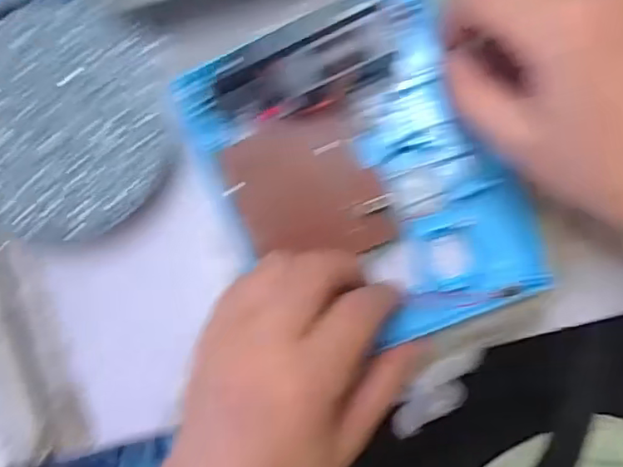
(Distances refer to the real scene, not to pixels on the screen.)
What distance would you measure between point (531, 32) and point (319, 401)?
157mm

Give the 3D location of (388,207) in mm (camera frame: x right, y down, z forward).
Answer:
(37, -13, 283)

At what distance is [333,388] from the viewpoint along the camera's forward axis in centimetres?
23.4

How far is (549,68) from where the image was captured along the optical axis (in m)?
0.202

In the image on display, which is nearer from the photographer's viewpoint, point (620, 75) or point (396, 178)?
point (620, 75)

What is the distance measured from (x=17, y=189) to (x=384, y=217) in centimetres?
21.0

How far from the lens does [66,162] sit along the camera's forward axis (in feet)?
1.095

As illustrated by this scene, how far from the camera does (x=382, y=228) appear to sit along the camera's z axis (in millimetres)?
284

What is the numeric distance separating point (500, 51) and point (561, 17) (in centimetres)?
2.8

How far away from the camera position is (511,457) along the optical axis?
1.121 ft

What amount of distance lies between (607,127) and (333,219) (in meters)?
0.127

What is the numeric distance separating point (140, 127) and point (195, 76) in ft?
0.204

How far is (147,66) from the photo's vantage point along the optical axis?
0.317m

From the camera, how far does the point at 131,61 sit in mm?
319

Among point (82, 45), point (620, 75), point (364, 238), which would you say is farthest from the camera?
point (82, 45)

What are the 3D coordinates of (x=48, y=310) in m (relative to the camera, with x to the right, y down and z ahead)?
(-0.159, 0.047, 0.356)

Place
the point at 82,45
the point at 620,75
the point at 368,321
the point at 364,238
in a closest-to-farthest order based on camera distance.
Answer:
the point at 620,75 → the point at 368,321 → the point at 364,238 → the point at 82,45

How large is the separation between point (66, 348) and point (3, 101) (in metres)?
0.149

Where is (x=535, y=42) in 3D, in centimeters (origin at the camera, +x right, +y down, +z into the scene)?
(7.7, -6.6, 20.2)

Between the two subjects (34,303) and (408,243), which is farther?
(34,303)

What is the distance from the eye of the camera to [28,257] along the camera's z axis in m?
0.347

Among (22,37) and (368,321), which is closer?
(368,321)

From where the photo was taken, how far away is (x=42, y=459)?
1.158 ft
